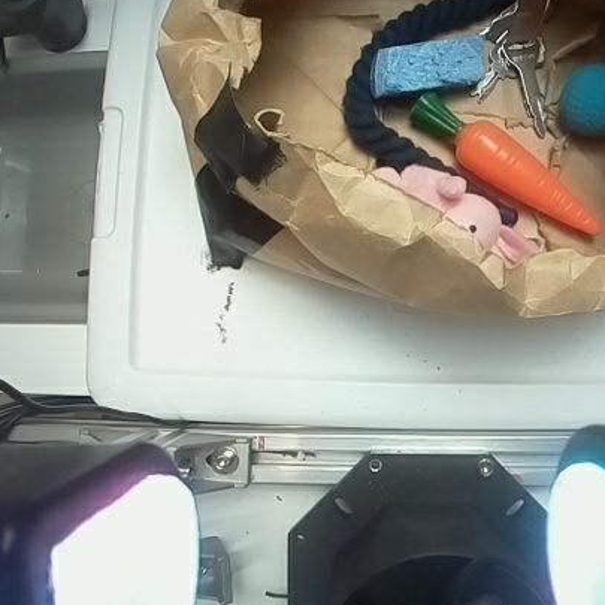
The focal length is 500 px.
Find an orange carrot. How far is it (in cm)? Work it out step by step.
Position in the image: (525, 181)
Edges: (420, 97), (592, 235)
Size in pixels = √((592 - 420)² + (235 - 97)²) = 221 px
Physical size ≈ 12.6 cm
Distance from the camera = focal length · physical size / size in pixels = 500 · 12.6 / 221 = 28.5 cm
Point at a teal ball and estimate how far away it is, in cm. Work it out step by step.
Position in the image: (598, 99)
Edges: (596, 63), (596, 138)
Size in pixels = 138 - 63 = 75 px
Physical size ≈ 4.1 cm
Distance from the camera = focal length · physical size / size in pixels = 500 · 4.1 / 75 = 27.3 cm
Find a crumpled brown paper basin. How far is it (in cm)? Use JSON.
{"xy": [351, 218], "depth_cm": 17.8}
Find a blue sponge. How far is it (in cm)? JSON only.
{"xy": [427, 67], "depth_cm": 27.4}
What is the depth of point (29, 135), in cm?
32.2
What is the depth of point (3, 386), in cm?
30.0
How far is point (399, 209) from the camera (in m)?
0.176
